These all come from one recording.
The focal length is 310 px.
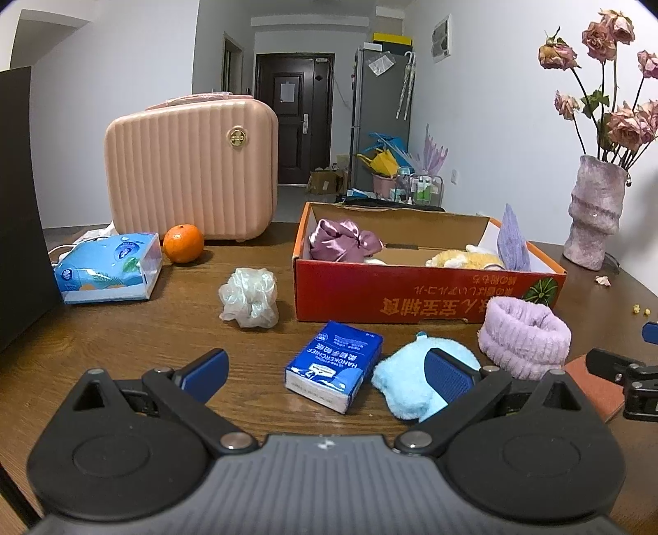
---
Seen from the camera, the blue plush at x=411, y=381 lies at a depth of 8.1 in.
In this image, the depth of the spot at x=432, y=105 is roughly 80.3 in.
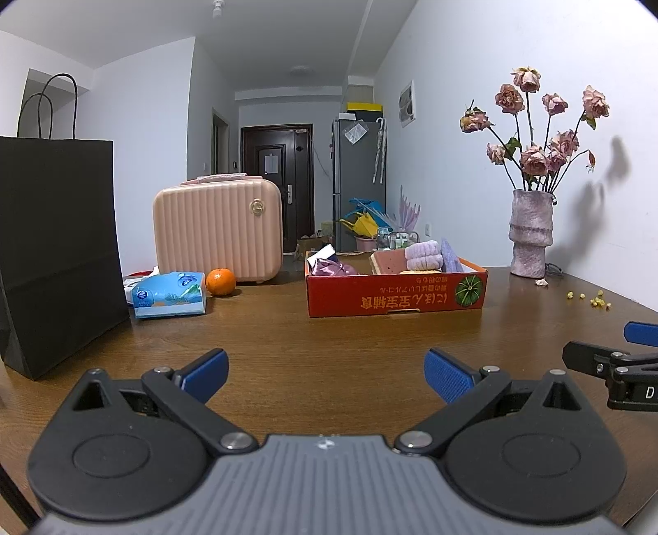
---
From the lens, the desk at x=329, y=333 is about 17.6 in away.
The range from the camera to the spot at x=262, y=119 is 174.7 in.
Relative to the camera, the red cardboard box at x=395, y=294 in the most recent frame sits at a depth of 19.7 in.
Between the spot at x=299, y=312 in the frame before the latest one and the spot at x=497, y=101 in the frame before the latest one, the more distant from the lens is the spot at x=497, y=101 in the frame before the latest one.
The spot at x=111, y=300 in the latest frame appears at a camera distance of 17.2 in.
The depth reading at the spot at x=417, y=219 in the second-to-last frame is 19.4 in.
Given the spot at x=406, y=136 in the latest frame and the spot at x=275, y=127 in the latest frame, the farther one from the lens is the spot at x=275, y=127 in the latest frame.
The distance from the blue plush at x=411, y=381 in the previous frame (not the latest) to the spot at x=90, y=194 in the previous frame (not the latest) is 137.9 in.
